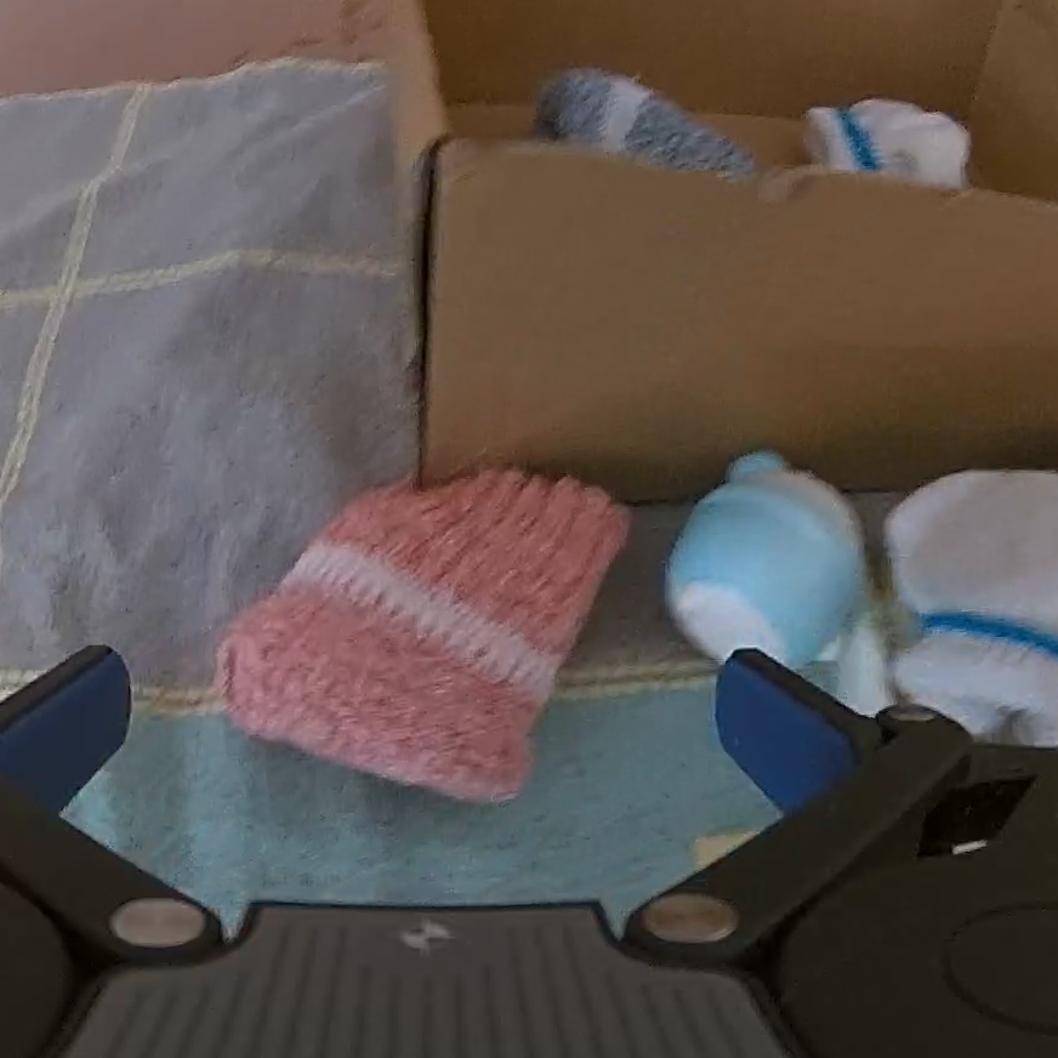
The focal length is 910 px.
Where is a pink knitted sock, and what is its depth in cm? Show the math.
Location: (424, 635)
Endpoints: (297, 558), (559, 668)
Size in pixels = sqrt((559 - 297)^2 + (668 - 558)^2) = 284 px
True size: about 6.0 cm
Depth = focal length * true size / size in pixels = 910 * 6.0 / 284 = 19.2 cm
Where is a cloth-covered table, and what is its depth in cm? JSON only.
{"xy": [11, 307], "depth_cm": 28.3}
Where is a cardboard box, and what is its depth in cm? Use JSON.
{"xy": [800, 331], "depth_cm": 17.7}
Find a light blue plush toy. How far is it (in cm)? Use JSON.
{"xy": [769, 562], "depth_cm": 17.9}
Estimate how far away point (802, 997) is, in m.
0.05
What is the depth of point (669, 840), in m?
0.18
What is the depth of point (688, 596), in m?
0.19
